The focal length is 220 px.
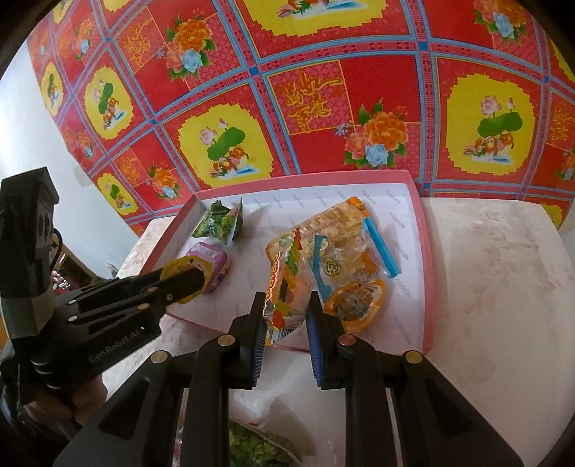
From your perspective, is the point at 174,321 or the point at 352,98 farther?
the point at 174,321

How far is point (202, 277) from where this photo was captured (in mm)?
165

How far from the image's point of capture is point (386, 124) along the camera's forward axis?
16.7cm

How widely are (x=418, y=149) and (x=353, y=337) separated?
189 mm

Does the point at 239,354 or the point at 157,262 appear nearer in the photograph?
the point at 239,354

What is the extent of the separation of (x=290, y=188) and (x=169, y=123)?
0.171 metres

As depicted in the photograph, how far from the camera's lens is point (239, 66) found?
0.152 meters

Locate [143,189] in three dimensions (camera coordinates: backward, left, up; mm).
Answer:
(-312, 246, 88)

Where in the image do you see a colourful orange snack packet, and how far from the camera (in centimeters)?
(287, 297), 9.7 centimeters

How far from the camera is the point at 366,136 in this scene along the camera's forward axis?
0.183m

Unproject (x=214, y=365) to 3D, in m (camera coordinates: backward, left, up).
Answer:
(-0.062, 0.024, -0.041)

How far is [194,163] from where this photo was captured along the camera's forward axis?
25.4 cm

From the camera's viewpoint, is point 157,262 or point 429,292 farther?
point 157,262

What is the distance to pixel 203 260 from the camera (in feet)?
0.570

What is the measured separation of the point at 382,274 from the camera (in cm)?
16.3

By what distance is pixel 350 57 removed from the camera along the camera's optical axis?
127 mm

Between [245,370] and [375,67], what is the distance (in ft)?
0.702

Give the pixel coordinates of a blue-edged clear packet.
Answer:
[345, 262]

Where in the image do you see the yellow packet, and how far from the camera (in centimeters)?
[179,267], 16.3 centimeters

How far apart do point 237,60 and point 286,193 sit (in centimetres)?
16.1
